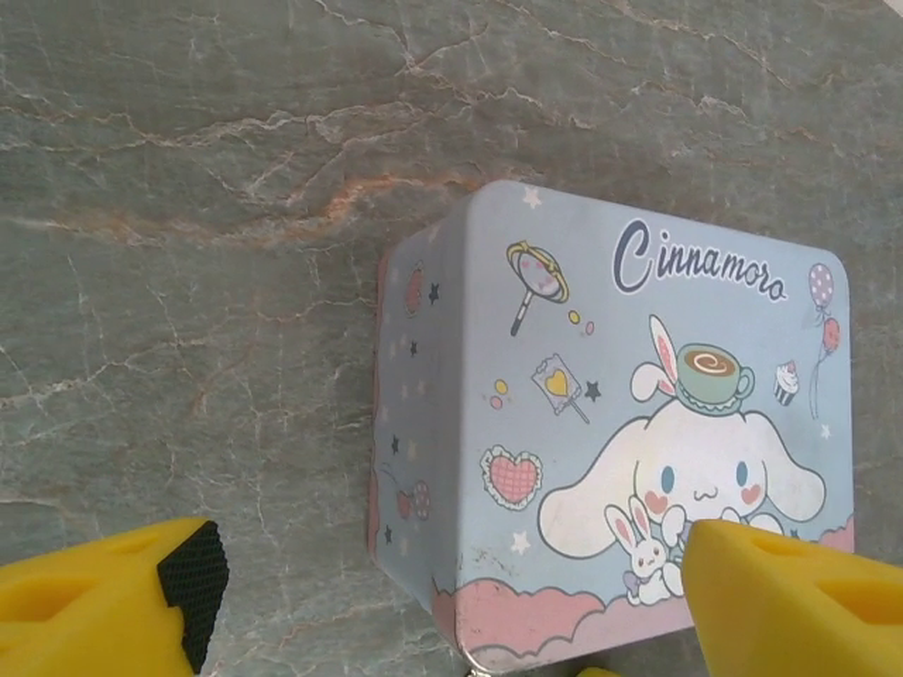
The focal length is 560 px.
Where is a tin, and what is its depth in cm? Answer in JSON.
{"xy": [621, 423], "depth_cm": 15.7}
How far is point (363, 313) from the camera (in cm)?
20.7
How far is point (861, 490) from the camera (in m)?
0.347
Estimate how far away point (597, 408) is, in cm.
15.3
